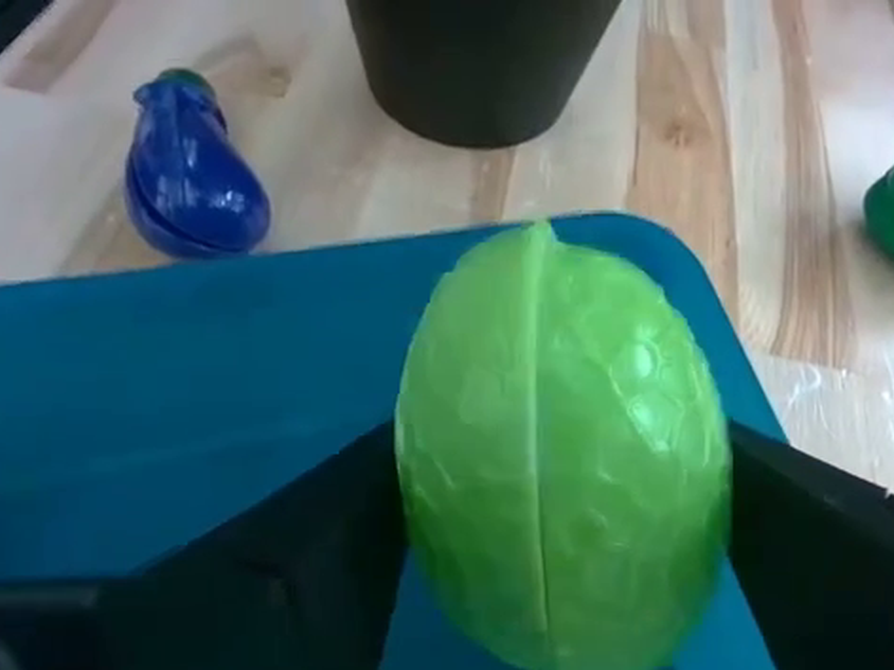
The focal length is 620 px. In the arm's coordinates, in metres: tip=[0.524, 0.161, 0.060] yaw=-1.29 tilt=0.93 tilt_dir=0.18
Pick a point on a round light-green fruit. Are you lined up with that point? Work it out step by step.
Round light-green fruit: pixel (559, 455)
Going straight down, the gripper lands at: (575, 444)
Offset right in the image ≈ -0.010 m
Offset up in the image ≈ -0.015 m
Image right, in the arm's axes = (cos(yaw), sin(yaw)) = (cos(-1.29), sin(-1.29)) = (0.277, -0.961)
Image up, in the arm's axes = (-sin(yaw), cos(yaw)) = (0.961, 0.277)
Move = offset right * image right + offset up * image up = -0.010 * (0.277, -0.961) + (-0.015) * (0.961, 0.277) = (-0.017, 0.005) m
Target = tip + move = (0.524, 0.161) + (-0.017, 0.005) = (0.507, 0.166) m
Distance to move = sqrt((-0.017)^2 + 0.005^2) = 0.018 m
Lined up (within 0.02 m)? 0.018 < 0.02, so yes
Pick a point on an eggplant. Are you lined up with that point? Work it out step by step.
Eggplant: pixel (196, 175)
Going straight down, the gripper lands at: (575, 444)
Offset right in the image ≈ -0.096 m
Offset up in the image ≈ 0.087 m
Image right, in the arm's axes = (cos(yaw), sin(yaw)) = (cos(-1.29), sin(-1.29)) = (0.277, -0.961)
Image up, in the arm's axes = (-sin(yaw), cos(yaw)) = (0.961, 0.277)
Move = offset right * image right + offset up * image up = -0.096 * (0.277, -0.961) + 0.087 * (0.961, 0.277) = (0.057, 0.116) m
Target = tip + move = (0.524, 0.161) + (0.057, 0.116) = (0.581, 0.277) m
Distance to move = sqrt(0.057^2 + 0.116^2) = 0.129 m
Lined up (within 0.02 m)? 0.129 >= 0.02, so no
